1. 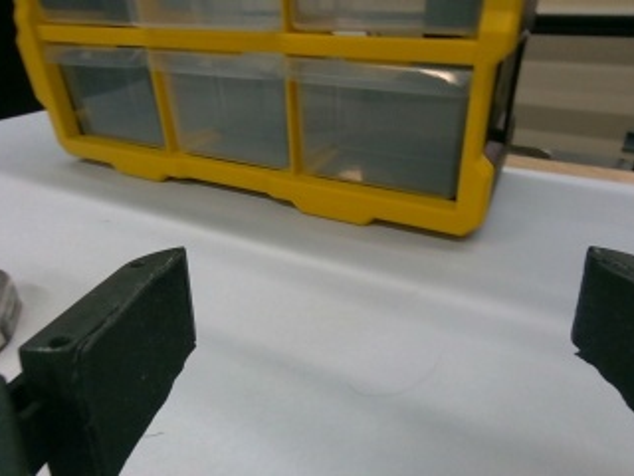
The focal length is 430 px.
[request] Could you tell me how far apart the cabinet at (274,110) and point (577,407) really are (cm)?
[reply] My estimate is 25.0cm.
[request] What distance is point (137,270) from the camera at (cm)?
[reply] Somewhere near 8.3cm.
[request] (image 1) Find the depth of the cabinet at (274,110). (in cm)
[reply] Its depth is about 30.5cm.
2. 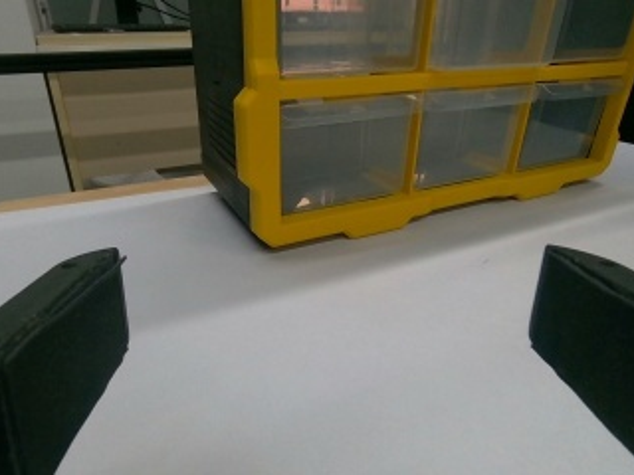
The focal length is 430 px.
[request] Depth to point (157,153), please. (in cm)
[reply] 141.0cm or so.
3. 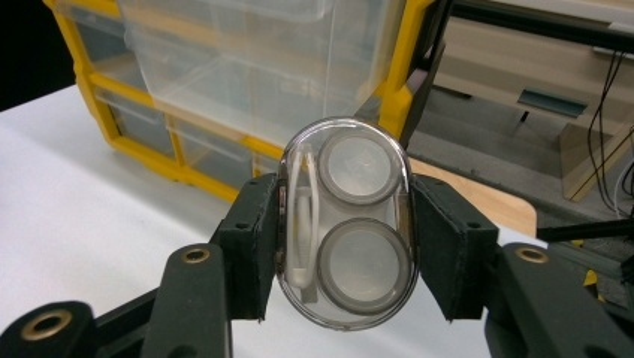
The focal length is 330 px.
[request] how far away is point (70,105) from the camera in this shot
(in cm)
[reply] Approximately 55.2cm.
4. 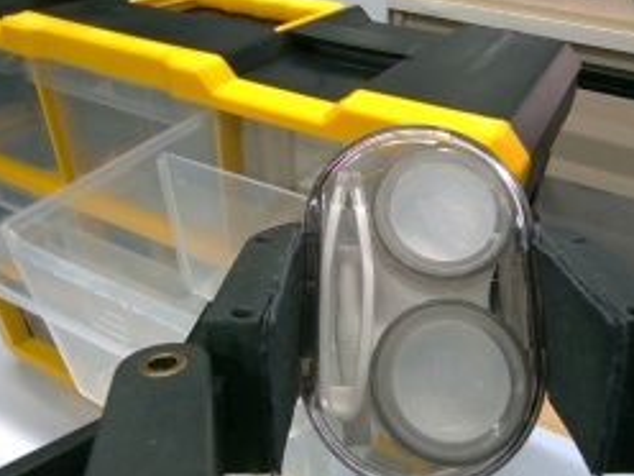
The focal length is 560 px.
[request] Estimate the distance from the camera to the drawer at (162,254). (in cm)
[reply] About 24.8cm from the camera.
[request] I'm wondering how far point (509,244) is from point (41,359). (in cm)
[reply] About 48.6cm, straight-line.
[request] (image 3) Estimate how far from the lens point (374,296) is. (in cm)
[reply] Maybe 8.4cm.
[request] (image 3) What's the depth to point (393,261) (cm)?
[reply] 8.5cm from the camera.
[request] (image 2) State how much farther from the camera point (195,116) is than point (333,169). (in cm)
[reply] It's 110.3cm deeper.
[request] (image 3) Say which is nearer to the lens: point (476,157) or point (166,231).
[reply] It's point (166,231).
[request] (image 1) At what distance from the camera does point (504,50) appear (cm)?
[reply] 20.9cm.
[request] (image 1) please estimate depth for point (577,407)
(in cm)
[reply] Roughly 16.1cm from the viewpoint.
